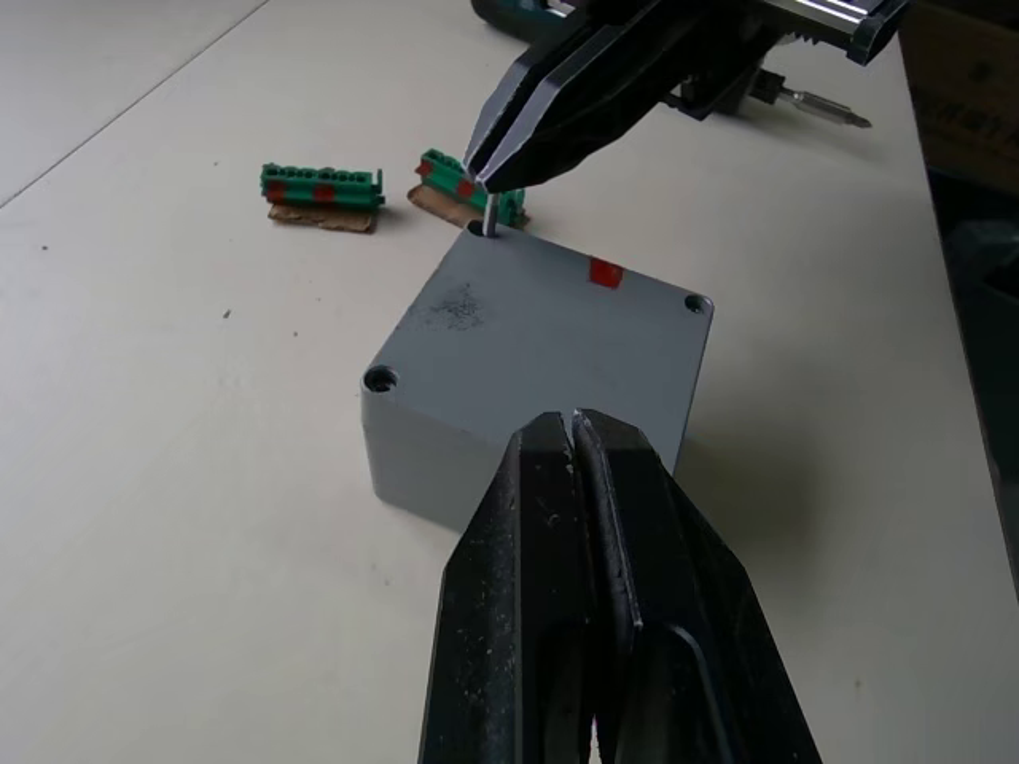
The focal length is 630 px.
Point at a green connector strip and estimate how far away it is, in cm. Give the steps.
Pixel: (327, 187)
Edges: (261, 184), (382, 190)
Apparent size = sqrt((382 - 261)^2 + (190 - 184)^2) = 121 px
True size: about 4.7 cm
Distance = focal length * true size / apparent size = 630 * 4.7 / 121 = 24.5 cm
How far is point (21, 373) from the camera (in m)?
0.199
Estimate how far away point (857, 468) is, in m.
0.223
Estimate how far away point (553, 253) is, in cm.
18.2
